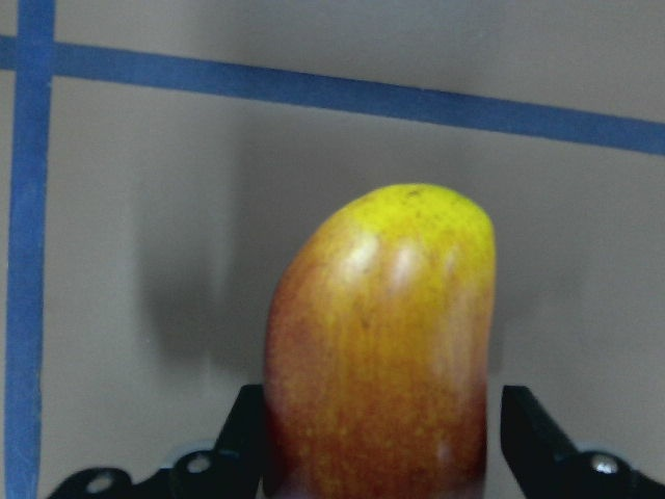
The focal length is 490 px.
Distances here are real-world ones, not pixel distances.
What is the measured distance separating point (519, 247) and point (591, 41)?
6.7 cm

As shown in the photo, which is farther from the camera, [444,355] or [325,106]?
[325,106]

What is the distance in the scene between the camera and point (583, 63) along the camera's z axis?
0.150m

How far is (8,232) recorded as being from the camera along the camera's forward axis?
0.149m

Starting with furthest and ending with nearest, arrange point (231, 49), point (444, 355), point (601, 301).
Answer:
point (601, 301) → point (231, 49) → point (444, 355)

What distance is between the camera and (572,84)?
0.151 metres

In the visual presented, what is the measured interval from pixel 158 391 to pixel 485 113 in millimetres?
140

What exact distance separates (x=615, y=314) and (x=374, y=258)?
0.104m

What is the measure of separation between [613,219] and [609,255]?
12mm

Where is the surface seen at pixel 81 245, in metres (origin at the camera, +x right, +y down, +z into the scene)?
(-0.081, -0.001, 0.151)

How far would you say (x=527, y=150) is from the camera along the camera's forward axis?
0.506 ft

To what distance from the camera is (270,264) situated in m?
0.158

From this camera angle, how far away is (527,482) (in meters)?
0.118

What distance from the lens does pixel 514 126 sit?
0.153m

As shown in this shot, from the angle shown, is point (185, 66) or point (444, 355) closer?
point (444, 355)

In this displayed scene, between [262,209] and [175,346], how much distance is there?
54 millimetres

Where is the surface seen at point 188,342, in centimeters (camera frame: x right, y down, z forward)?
(-5.0, 3.1, 16.1)

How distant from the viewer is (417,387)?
0.369ft

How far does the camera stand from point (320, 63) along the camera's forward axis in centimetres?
14.6

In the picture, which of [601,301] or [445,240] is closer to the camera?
[445,240]

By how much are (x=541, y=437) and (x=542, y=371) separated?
6.2cm

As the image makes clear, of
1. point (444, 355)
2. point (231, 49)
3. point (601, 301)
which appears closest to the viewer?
point (444, 355)

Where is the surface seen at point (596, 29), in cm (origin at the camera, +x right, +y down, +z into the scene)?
(7.8, -6.7, 14.8)
